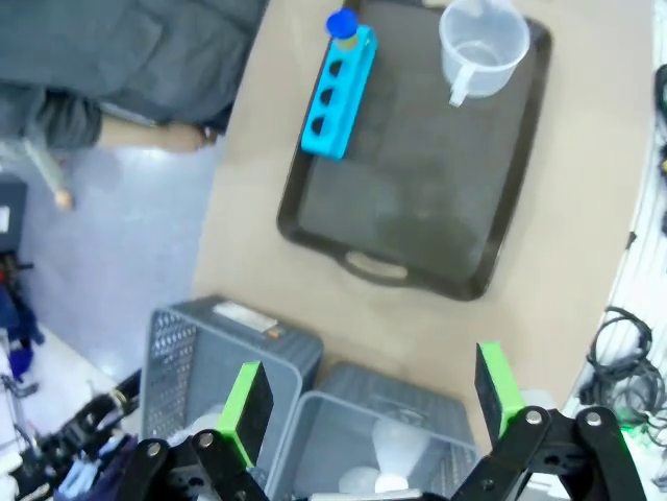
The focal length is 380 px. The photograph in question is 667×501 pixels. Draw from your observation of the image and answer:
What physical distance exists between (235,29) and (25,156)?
7.969 feet

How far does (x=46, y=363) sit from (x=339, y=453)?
8.409 feet

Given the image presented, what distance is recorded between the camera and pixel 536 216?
1.455ft

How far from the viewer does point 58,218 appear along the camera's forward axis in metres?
1.851

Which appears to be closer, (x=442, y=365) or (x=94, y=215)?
(x=442, y=365)

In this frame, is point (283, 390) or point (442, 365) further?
point (283, 390)

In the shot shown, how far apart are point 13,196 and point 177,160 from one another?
141.6 centimetres

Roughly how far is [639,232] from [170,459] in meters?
0.729

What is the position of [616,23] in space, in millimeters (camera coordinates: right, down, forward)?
(416, -344, 367)

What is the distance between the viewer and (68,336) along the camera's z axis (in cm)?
194.1

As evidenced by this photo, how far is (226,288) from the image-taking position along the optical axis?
56.3 centimetres

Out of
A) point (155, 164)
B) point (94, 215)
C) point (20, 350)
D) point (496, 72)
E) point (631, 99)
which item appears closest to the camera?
point (496, 72)

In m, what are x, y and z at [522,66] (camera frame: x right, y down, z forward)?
(0.248, -0.252, 0.416)

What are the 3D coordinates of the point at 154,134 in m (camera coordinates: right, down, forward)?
(-0.319, -0.215, 0.592)

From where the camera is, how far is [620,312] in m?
0.530

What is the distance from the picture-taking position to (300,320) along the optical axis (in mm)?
538

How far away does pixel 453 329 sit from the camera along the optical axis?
19.16 inches

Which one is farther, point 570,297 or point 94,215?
point 94,215

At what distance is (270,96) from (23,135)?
379 millimetres

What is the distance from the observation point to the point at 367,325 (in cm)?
51.5

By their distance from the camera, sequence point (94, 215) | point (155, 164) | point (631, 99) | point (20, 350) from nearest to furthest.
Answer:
point (631, 99)
point (155, 164)
point (94, 215)
point (20, 350)

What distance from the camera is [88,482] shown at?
1238 mm

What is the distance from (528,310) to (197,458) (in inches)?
18.68
